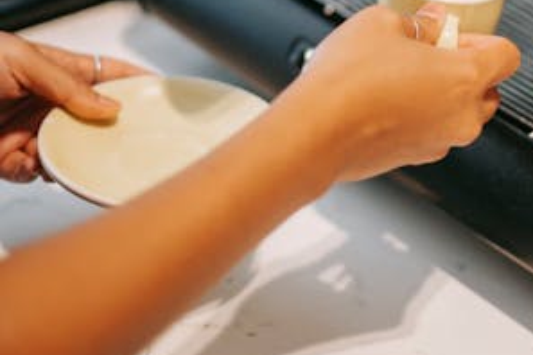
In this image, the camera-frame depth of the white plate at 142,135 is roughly 1.3 metres.
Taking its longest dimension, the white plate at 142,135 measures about 0.1 metres.
